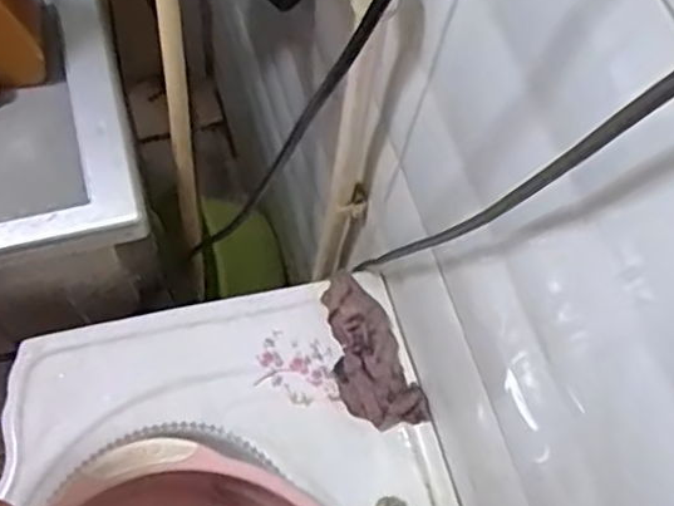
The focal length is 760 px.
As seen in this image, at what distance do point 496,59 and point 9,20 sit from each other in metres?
0.375

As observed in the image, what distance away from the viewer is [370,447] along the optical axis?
677 millimetres

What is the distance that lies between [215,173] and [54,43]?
1031 millimetres

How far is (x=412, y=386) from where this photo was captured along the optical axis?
678 millimetres

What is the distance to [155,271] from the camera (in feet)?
2.395

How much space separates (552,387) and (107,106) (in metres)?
0.412

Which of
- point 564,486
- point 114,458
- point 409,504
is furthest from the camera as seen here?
point 409,504

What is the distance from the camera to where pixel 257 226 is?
1.343 metres

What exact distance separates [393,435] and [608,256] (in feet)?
0.771

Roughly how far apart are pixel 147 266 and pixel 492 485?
361 millimetres

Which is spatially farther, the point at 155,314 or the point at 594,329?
the point at 155,314

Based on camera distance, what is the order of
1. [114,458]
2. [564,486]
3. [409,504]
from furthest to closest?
[409,504]
[564,486]
[114,458]

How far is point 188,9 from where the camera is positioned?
156.7cm

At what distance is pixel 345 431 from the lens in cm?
68.1

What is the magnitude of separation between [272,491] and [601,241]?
307mm

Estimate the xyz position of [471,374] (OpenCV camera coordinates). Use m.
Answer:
(0.109, 0.102, 0.660)

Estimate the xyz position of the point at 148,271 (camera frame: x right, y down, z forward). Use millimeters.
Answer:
(-184, 18, 725)

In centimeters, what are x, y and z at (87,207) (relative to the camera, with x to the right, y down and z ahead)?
(-19.5, -3.5, 57.0)

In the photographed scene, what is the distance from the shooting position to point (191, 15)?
158.3cm

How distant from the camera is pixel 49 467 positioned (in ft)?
2.042

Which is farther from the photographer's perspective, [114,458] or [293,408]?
[293,408]

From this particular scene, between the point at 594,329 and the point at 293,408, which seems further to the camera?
the point at 293,408

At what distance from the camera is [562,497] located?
0.588 meters
